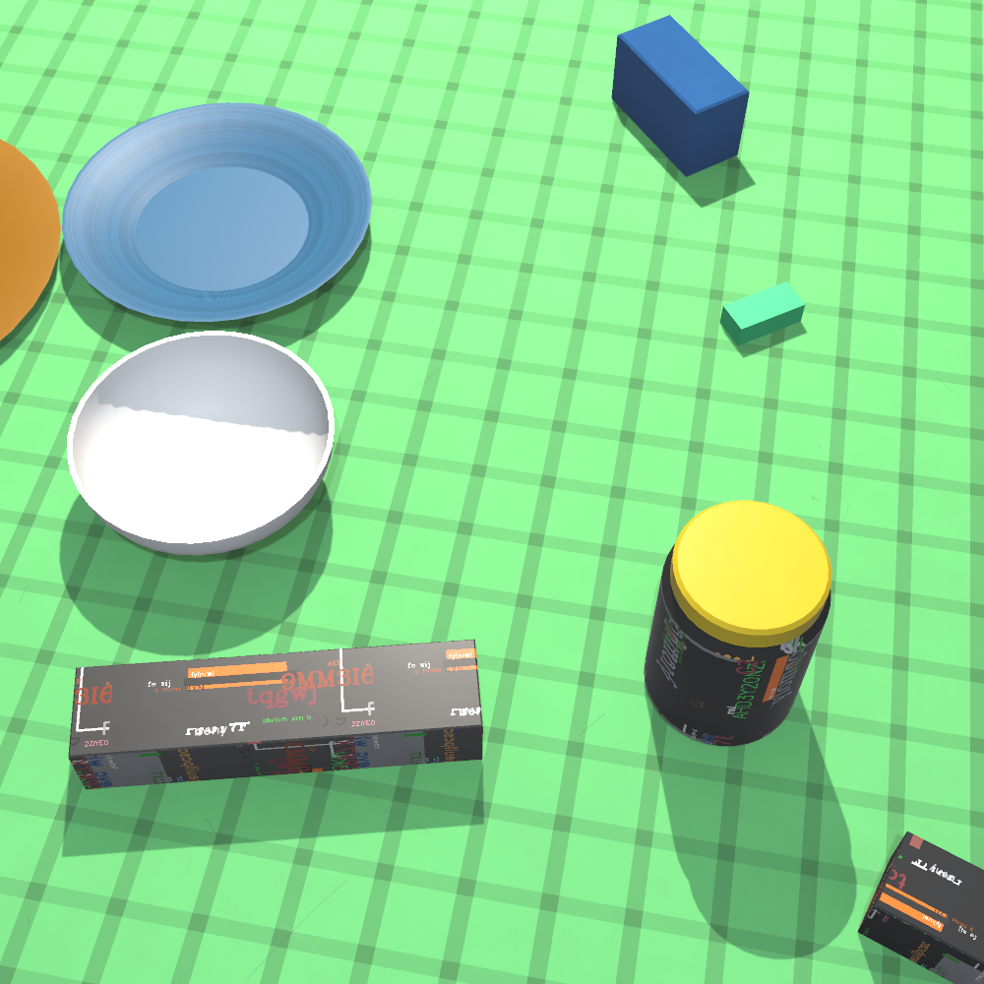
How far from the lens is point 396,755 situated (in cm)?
72.0

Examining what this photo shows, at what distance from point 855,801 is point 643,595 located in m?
0.152

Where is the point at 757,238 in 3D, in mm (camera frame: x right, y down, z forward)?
(170, -162, 940)

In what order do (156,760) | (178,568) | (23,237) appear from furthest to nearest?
(23,237) > (178,568) > (156,760)

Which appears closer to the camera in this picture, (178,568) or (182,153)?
(178,568)

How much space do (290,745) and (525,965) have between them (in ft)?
0.493

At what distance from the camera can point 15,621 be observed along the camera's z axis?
77.6 cm

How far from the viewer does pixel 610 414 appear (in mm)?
858

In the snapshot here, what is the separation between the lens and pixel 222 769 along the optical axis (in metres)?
0.717

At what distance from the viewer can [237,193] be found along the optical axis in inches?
37.56

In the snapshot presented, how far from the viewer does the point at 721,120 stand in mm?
945

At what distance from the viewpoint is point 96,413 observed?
0.811 metres

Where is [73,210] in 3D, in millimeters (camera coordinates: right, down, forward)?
(-263, -177, 921)

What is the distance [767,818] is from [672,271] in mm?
363

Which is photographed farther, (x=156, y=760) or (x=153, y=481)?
(x=153, y=481)

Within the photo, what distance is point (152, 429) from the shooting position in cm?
83.6

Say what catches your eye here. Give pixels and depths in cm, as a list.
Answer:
- bowl (202, 442): 83.9 cm
- block (679, 94): 93.5 cm

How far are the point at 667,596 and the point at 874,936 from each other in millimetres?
184
